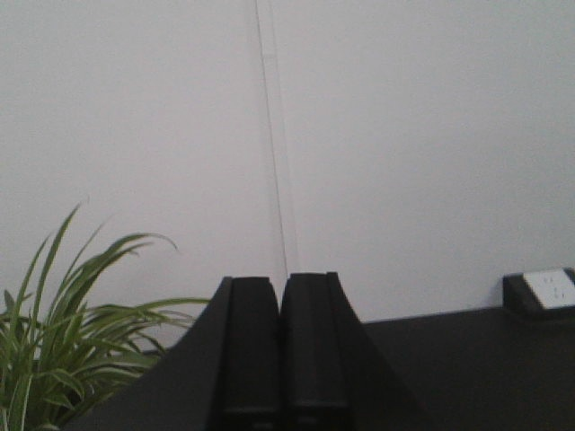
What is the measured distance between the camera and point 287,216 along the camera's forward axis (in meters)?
0.878

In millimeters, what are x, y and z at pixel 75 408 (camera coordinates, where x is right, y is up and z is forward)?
(-215, -226, 478)

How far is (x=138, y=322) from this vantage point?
0.595 m

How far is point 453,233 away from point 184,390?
92.0 cm

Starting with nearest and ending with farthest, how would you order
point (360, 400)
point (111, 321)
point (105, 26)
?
point (360, 400) → point (111, 321) → point (105, 26)

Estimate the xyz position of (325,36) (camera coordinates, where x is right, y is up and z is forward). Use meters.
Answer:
(0.089, 0.298, 0.829)

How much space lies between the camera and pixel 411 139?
872mm

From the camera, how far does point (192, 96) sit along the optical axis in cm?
82.7

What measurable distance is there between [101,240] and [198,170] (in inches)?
9.06

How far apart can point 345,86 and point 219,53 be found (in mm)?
243

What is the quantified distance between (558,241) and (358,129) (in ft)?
1.589

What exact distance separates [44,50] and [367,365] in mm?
884

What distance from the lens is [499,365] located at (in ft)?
2.432

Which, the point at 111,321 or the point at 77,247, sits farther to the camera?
the point at 77,247

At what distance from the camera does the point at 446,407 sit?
65.5cm

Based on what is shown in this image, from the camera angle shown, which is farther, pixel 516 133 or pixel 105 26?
pixel 516 133

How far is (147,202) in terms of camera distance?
2.794 feet

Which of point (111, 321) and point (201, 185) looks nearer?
point (111, 321)

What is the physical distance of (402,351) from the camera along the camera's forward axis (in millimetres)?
808

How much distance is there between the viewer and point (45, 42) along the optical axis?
795 millimetres

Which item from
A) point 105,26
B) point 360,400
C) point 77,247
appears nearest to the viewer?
point 360,400

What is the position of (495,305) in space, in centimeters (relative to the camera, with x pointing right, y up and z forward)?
(45.8, -23.0, 94.4)
